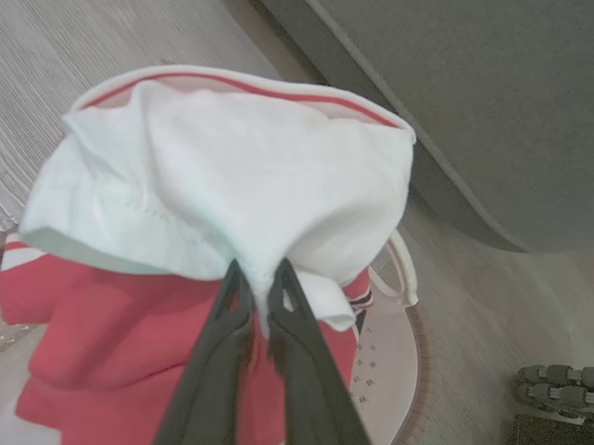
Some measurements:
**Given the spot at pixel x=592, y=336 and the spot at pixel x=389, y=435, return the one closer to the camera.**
the spot at pixel x=389, y=435

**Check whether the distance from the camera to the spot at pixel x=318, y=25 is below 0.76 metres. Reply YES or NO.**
YES

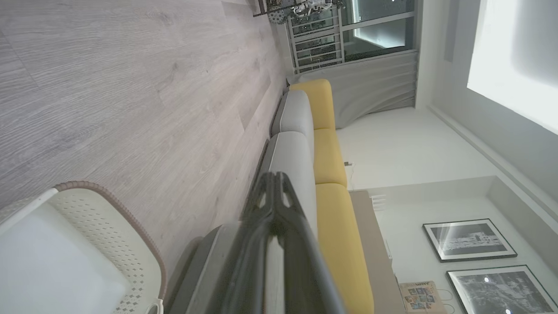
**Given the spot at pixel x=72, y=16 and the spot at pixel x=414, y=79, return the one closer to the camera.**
the spot at pixel x=72, y=16

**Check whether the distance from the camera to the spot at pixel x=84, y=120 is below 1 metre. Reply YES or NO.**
YES

